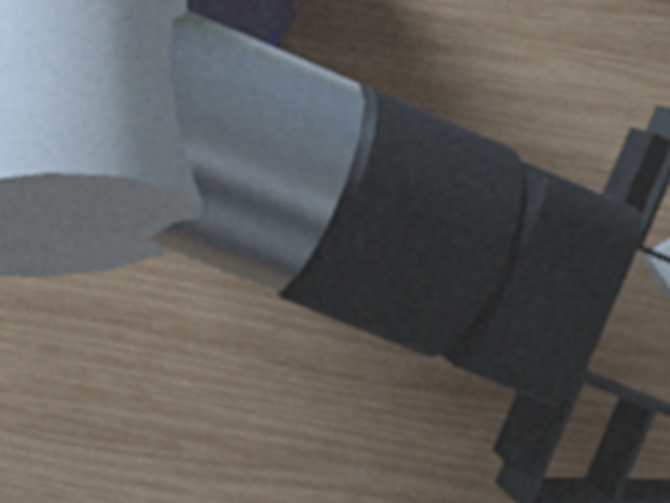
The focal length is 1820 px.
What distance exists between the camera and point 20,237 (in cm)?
40.7

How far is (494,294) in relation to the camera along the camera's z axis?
42.0cm

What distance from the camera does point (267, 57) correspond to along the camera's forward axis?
0.41m

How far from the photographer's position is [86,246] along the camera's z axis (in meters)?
0.42
